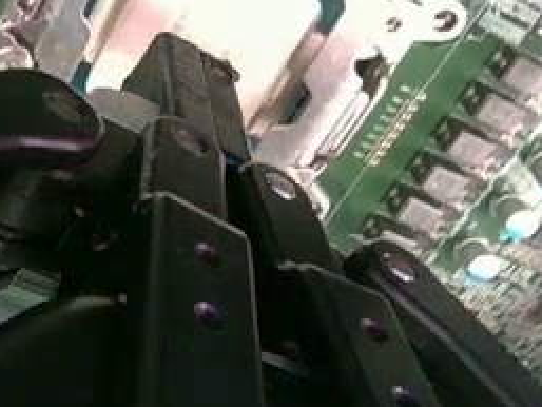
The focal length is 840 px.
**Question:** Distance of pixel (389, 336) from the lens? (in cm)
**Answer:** 10.0 cm

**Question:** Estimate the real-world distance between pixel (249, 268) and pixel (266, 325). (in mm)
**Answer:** 15 mm

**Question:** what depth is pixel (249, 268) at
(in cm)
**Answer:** 9.6 cm

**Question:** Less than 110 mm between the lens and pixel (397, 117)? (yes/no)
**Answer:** no

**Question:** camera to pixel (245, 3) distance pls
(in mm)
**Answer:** 175 mm

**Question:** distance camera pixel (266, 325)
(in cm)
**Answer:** 10.9 cm

